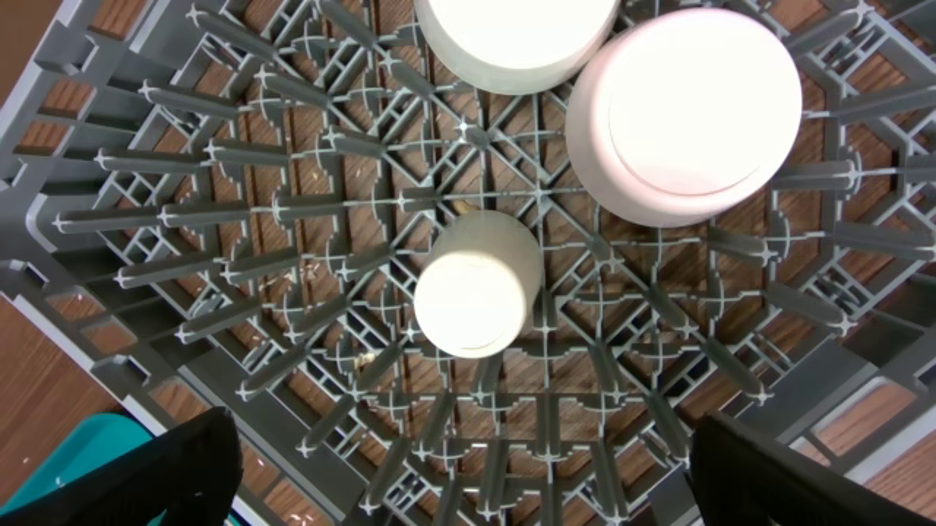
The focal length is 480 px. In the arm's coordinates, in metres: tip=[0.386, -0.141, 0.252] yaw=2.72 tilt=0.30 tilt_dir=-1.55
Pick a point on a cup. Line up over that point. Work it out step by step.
Cup: at (683, 114)
Where the gripper would land: (503, 287)
Offset right in the picture ≈ 0.083 m
Offset up in the picture ≈ 0.083 m
Picture right, in the arm's axes = (cos(yaw), sin(yaw)) = (cos(2.72), sin(2.72)) = (-0.912, 0.409)
Picture up, in the arm's axes = (-sin(yaw), cos(yaw)) = (-0.409, -0.912)
Move = offset right · picture right + offset up · picture up = 0.083 · (-0.912, 0.409) + 0.083 · (-0.409, -0.912) = (-0.110, -0.042) m
Target = tip + move = (0.386, -0.141) + (-0.110, -0.042) = (0.276, -0.183) m
Distance to move = √((-0.110)² + (-0.042)²) = 0.118 m
Lined up before the move (within 0.02 m)? 0.118 ≥ 0.02, so no
